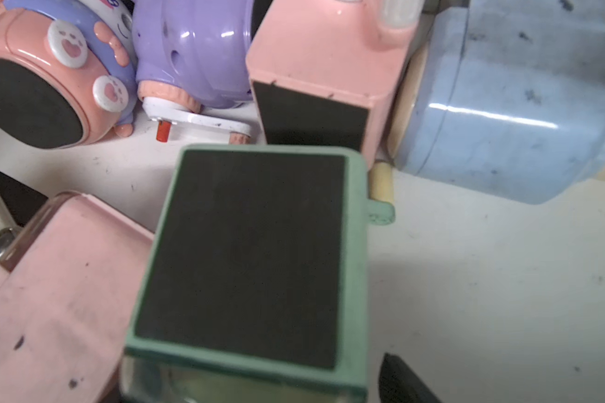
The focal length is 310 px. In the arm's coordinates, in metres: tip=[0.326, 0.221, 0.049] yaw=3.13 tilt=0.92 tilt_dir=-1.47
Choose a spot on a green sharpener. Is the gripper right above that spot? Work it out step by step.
Green sharpener: at (250, 265)
Going straight down, the gripper lands at: (270, 372)
Error right in the picture ≈ 0.001 m
Error up in the picture ≈ 0.021 m
Picture right, in the arm's axes = (cos(yaw), sin(yaw)) = (cos(3.13), sin(3.13)) = (-1.000, 0.012)
Picture up, in the arm's axes = (-sin(yaw), cos(yaw)) = (-0.012, -1.000)
Move = error right · picture right + error up · picture up = 0.001 · (-1.000, 0.012) + 0.021 · (-0.012, -1.000) = (-0.001, -0.021) m
Target = tip + move = (0.326, 0.221) + (-0.001, -0.021) = (0.325, 0.200) m
Length of the move = √((-0.001)² + (-0.021)²) = 0.021 m
Lined up (within 0.02 m)? 0.021 ≥ 0.02, so no
